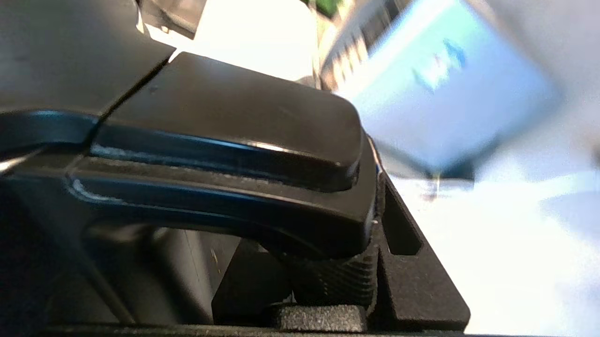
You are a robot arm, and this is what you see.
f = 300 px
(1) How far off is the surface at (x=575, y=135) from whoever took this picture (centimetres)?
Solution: It's 49.7 cm away.
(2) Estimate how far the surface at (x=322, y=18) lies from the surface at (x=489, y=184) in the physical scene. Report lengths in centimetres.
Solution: About 54.7 cm.
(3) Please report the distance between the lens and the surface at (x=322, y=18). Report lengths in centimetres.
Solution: That's 75.9 cm.
